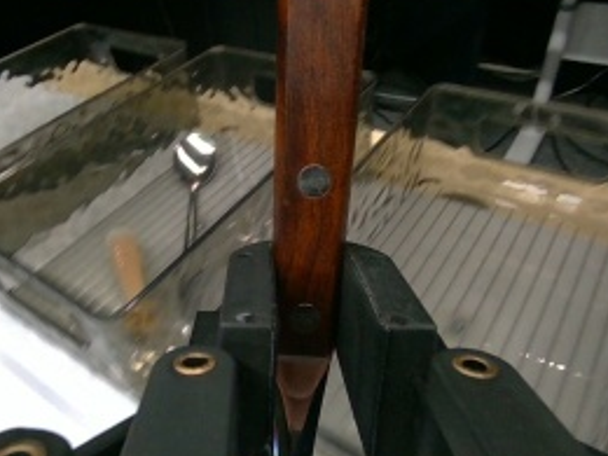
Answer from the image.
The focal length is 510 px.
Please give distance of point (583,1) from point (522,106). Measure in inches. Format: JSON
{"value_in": 52.0}
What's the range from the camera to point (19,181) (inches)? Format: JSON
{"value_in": 12.8}
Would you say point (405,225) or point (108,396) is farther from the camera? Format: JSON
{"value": "point (405,225)"}
